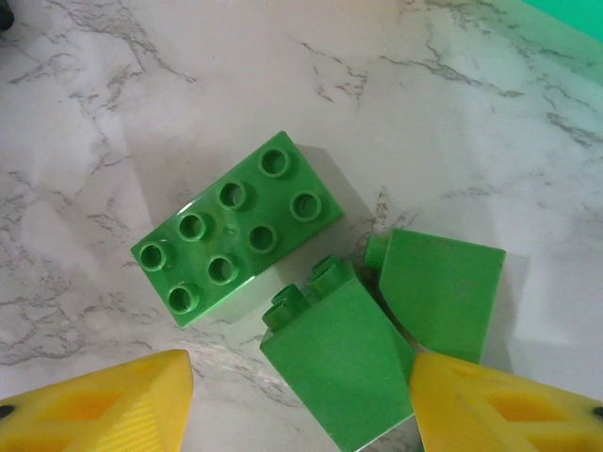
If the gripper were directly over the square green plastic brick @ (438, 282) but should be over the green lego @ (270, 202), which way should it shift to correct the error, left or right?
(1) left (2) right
1

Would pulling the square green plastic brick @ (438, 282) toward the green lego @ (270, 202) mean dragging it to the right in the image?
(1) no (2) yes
1

